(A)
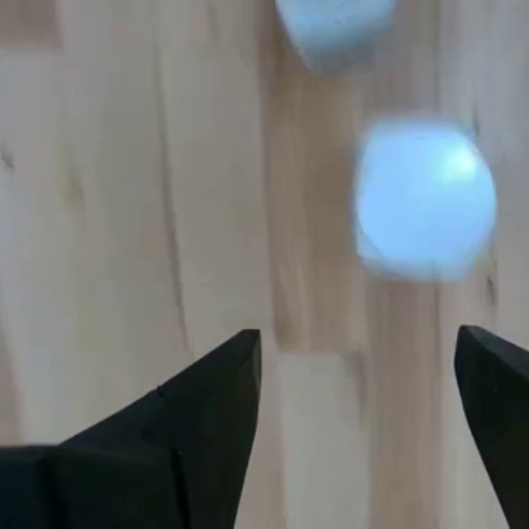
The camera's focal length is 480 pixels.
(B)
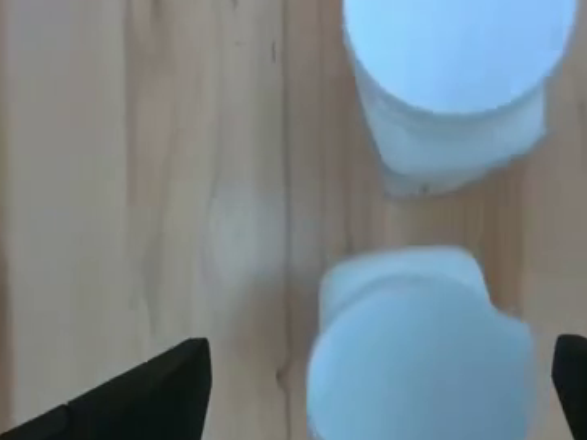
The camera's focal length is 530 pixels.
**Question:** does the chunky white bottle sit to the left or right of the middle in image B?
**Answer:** Right.

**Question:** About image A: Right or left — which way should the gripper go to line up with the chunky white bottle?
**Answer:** Right.

